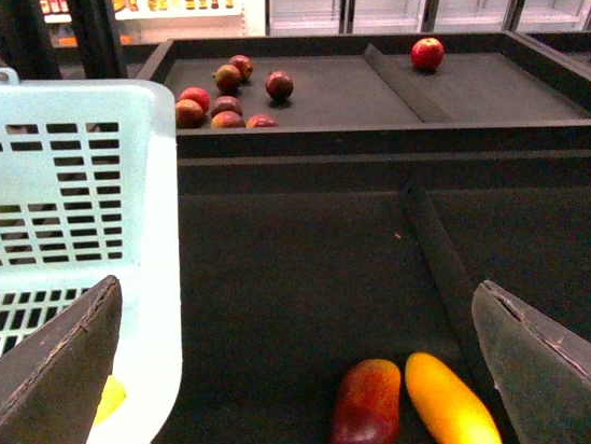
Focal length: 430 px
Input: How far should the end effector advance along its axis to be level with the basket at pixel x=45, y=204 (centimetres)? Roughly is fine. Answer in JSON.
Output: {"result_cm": 26}
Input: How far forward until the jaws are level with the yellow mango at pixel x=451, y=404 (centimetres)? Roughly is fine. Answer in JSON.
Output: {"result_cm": 19}
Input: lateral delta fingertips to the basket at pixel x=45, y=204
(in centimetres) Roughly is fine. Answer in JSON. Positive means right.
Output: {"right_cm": -21}
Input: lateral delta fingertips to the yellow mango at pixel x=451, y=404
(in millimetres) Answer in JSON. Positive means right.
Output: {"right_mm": 185}
